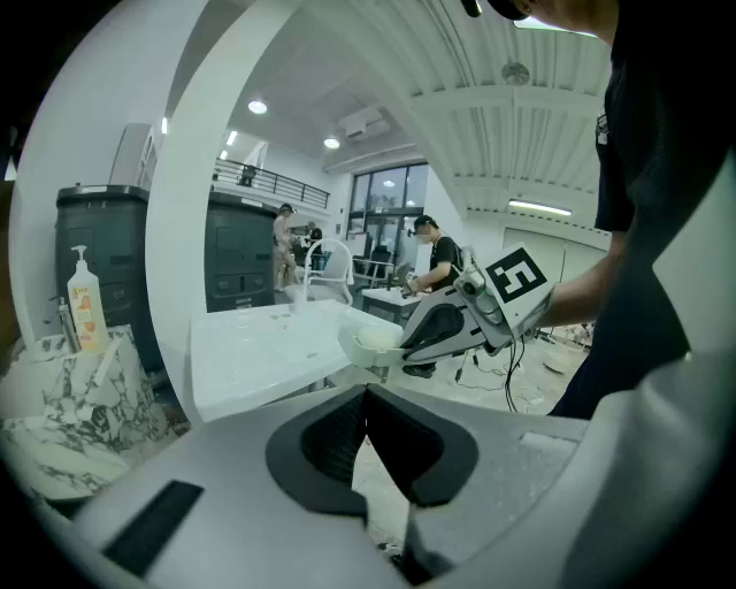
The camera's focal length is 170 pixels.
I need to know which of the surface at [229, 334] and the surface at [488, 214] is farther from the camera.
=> the surface at [488, 214]
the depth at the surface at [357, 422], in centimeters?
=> 8.9 centimeters
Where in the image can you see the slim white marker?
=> I can't see the slim white marker here.
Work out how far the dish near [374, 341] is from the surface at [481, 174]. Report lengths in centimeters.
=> 367.3 centimeters
